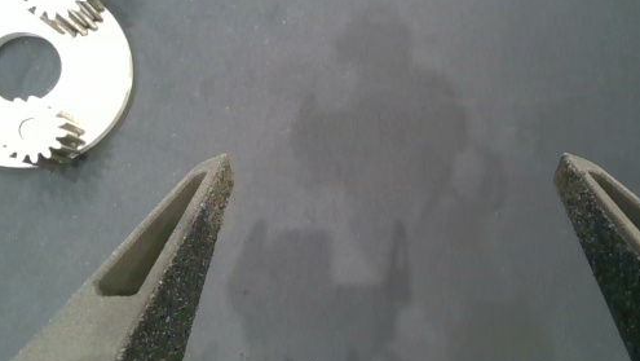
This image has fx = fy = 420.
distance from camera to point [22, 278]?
300 millimetres

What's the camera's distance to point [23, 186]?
306 millimetres

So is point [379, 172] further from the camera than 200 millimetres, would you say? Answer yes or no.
yes

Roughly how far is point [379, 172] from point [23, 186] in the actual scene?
250 millimetres

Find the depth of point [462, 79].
331 millimetres

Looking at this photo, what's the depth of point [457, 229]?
319 millimetres

